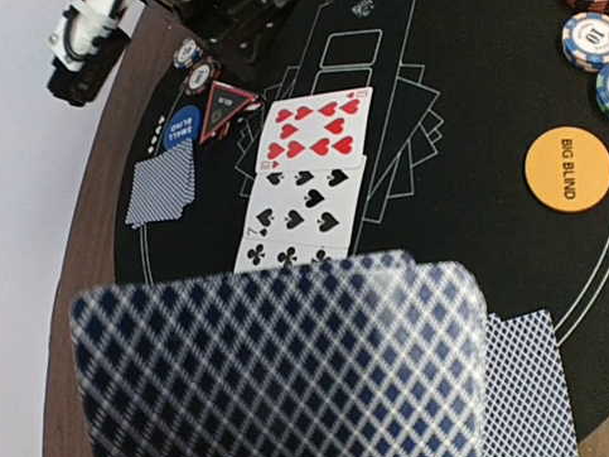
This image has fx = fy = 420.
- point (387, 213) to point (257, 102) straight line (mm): 153
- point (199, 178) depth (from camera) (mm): 347
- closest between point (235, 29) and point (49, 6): point (235, 29)
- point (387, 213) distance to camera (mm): 246
